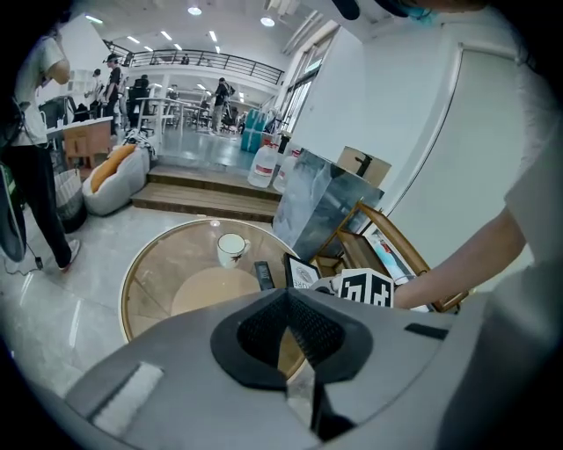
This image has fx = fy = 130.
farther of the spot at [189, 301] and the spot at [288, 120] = spot at [288, 120]
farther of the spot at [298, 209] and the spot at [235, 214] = spot at [235, 214]
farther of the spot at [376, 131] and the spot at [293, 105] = spot at [293, 105]
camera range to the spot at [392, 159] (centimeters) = 77
